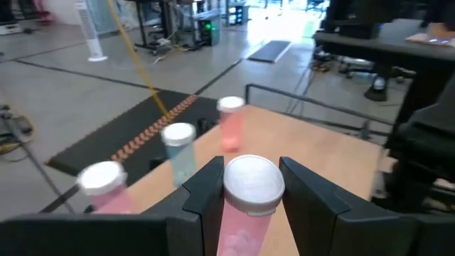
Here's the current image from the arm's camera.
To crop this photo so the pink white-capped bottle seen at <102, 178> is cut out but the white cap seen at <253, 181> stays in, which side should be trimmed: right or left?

left

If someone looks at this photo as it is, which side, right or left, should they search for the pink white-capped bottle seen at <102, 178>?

left

